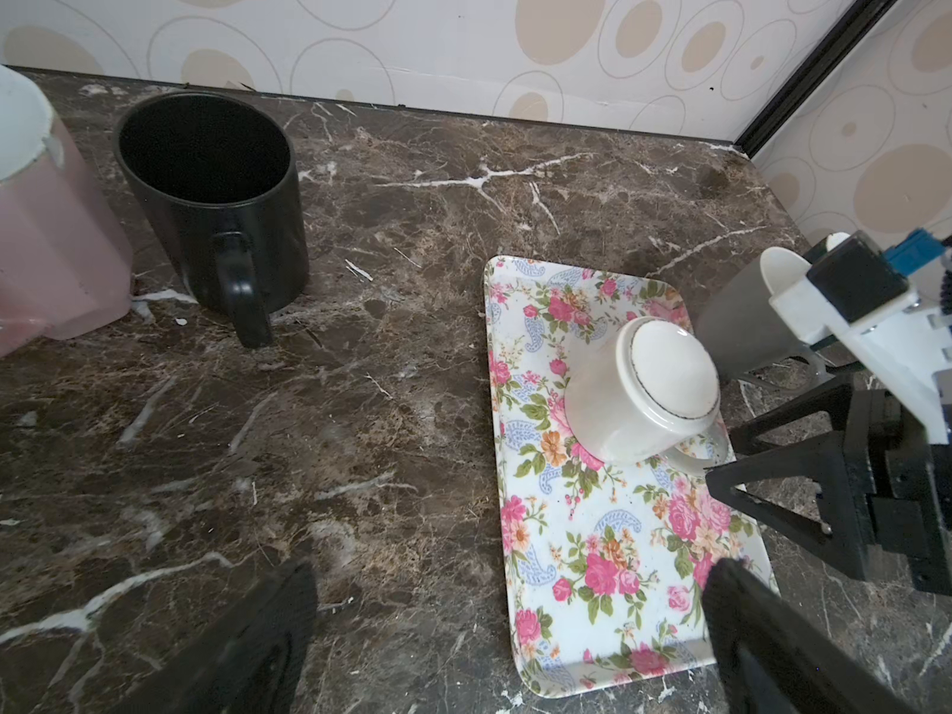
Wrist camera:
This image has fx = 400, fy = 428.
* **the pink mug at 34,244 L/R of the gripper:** left
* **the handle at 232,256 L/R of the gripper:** left
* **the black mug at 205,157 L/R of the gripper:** left
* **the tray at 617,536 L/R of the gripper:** right
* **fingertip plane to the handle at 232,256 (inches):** 5.8
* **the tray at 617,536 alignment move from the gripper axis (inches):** right: 3.2; down: 5.9
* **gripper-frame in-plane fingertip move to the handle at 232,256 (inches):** left: 5.5; up: 1.5
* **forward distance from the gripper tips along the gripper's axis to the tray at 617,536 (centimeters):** 14.2
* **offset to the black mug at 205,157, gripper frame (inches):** left: 7.3; up: 3.2; forward: 8.5
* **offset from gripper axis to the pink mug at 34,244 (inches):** left: 8.1; up: 2.0
